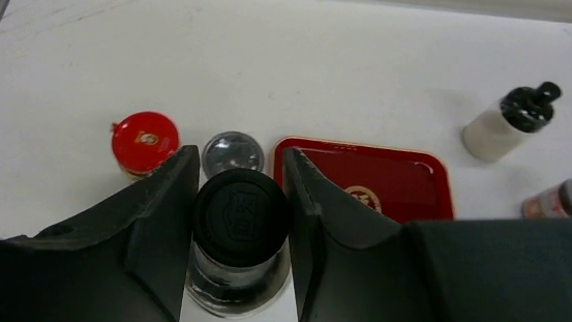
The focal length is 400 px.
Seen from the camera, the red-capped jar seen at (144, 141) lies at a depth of 15.5 inches.
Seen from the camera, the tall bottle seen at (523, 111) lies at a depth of 19.3 inches.
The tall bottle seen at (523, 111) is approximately 2.3 inches in width.
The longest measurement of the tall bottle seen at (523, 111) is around 5.7 inches.
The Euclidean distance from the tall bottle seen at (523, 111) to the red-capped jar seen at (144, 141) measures 17.7 inches.
